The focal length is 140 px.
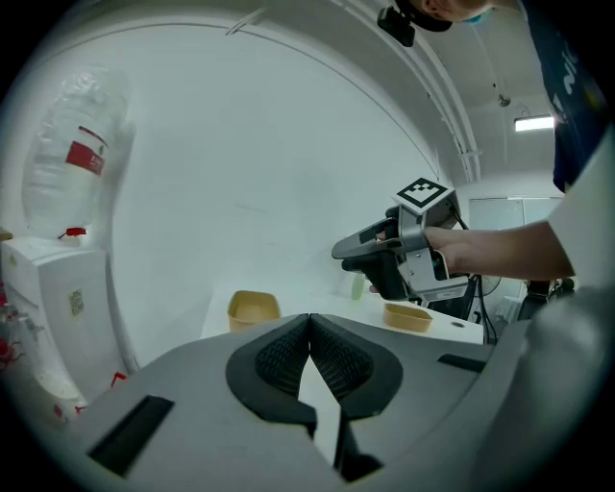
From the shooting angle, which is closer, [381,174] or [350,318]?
[350,318]

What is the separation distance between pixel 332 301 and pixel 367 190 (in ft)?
2.052

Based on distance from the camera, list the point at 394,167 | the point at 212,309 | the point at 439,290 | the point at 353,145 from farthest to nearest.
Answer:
the point at 394,167
the point at 353,145
the point at 212,309
the point at 439,290

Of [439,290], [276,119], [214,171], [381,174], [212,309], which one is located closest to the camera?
[439,290]

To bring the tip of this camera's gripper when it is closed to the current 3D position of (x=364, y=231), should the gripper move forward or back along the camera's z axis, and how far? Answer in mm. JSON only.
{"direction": "forward", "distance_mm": 90}

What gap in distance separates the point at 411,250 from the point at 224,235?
513 mm

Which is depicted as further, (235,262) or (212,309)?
(235,262)

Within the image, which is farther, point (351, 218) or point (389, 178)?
point (389, 178)

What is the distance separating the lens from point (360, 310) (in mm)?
524

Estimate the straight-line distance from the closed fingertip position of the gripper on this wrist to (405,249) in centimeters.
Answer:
11.5

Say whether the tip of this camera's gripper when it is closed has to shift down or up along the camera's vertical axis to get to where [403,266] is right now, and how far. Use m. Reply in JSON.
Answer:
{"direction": "up", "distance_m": 0.028}

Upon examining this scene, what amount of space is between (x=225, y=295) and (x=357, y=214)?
2.310 feet

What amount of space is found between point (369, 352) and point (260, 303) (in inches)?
16.67

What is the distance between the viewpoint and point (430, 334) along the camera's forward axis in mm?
338

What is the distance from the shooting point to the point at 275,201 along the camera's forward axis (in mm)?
532

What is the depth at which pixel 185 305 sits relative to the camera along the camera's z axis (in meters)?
0.402

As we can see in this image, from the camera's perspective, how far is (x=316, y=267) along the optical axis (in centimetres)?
64.2

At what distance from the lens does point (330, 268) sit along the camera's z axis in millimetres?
677

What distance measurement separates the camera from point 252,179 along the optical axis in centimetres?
48.5

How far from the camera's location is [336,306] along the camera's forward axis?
54.0cm

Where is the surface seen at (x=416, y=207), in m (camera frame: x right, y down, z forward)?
(0.126, -0.044, 0.144)

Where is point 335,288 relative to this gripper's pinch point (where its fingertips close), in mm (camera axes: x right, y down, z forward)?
(131, 168, 595)

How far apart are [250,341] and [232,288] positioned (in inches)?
19.69

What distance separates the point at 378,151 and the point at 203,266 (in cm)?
114.7

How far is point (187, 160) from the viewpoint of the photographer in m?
0.369

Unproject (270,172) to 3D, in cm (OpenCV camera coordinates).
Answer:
(-14.4, -27.7, 51.4)

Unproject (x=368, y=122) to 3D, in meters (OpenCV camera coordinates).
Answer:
(0.410, -0.835, 0.775)
